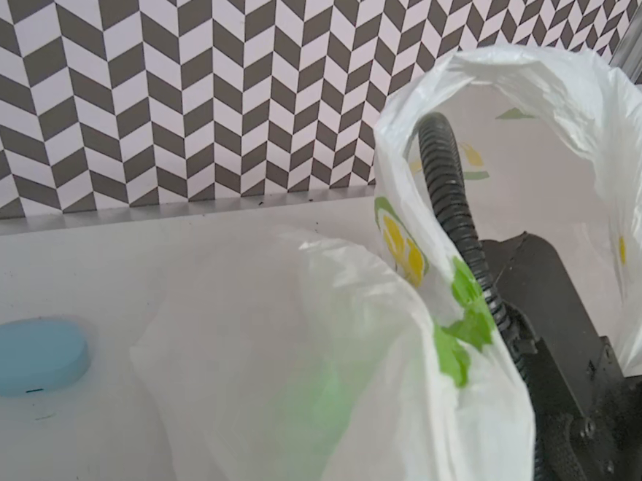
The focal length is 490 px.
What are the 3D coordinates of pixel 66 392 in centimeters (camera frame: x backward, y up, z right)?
(-34.5, -9.6, -16.1)

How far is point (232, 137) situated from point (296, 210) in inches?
3.45

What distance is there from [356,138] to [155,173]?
0.201 metres

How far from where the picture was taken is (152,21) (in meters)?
0.410

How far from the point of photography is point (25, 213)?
0.464m

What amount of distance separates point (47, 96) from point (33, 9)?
0.183ft

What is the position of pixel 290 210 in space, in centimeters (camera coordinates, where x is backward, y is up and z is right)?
(-51.9, 2.4, -2.4)

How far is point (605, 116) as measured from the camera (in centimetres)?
18.7

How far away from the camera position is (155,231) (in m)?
0.462

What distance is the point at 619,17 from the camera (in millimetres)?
583

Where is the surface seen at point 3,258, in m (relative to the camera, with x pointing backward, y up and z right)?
(-0.417, -0.018, -0.228)

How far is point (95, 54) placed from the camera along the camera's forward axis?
412mm

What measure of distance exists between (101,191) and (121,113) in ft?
0.234

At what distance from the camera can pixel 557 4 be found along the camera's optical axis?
538 mm

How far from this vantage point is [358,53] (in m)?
0.487

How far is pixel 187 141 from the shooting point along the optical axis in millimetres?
478
